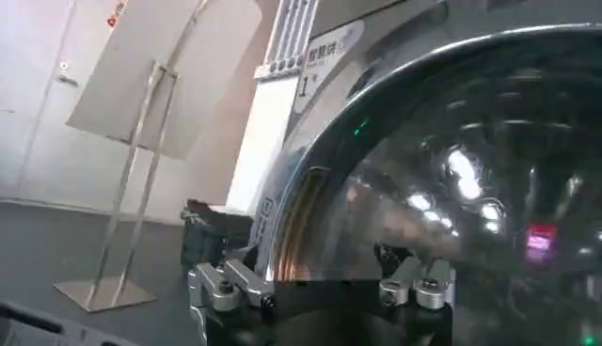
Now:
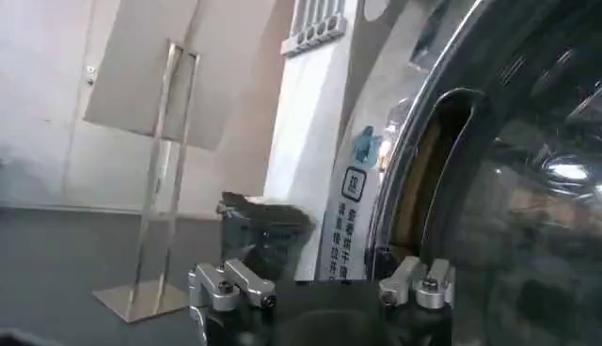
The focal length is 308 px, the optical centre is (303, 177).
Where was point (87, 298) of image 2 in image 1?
[48, 289]
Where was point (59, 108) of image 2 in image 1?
[26, 101]
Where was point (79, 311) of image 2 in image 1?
[41, 300]
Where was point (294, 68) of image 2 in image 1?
[264, 91]
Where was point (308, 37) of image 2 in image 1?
[279, 67]
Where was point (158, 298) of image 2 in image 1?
[118, 292]
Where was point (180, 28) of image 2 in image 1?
[164, 51]
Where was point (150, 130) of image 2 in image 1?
[126, 138]
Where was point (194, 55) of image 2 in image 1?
[174, 76]
